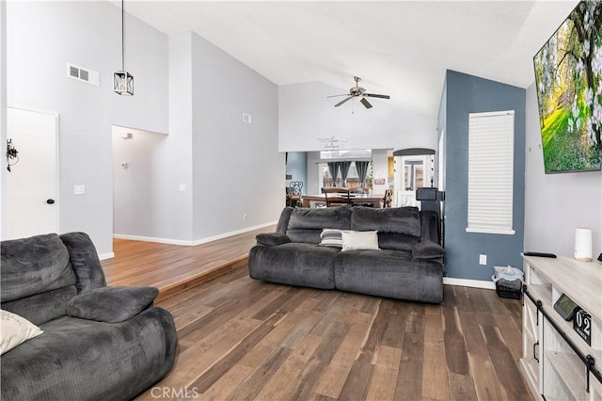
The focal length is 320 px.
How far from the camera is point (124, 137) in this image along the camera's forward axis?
244 inches

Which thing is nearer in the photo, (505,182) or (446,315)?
(446,315)

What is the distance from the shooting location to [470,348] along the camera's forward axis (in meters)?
2.40

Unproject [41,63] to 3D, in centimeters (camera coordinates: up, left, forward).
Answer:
(165, 313, 385)

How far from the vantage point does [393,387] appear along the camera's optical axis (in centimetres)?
193

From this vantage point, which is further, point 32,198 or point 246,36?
point 246,36

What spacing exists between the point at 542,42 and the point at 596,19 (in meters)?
1.12

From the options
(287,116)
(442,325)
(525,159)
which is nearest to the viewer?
(442,325)

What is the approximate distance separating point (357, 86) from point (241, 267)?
4.31m

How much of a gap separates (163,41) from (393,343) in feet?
19.2

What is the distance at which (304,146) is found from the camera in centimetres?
840

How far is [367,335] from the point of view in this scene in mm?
2613

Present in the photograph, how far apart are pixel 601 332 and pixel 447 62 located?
10.7 ft

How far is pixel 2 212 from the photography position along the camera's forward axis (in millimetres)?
2215

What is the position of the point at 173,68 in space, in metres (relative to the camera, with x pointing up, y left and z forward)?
(2.36, 2.27, 5.68)

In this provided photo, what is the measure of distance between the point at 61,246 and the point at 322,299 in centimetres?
238

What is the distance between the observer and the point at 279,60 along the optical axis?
267 inches

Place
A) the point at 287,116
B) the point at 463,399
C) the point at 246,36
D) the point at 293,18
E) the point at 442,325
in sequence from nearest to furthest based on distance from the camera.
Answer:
the point at 463,399
the point at 442,325
the point at 293,18
the point at 246,36
the point at 287,116

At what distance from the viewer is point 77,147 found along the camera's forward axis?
4.32 m

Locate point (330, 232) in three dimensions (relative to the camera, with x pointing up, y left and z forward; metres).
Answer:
(-0.41, -0.39, 4.15)

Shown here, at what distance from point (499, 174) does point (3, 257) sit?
445 centimetres

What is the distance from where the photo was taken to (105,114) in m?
4.66

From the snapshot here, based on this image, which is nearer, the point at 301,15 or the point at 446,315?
the point at 446,315
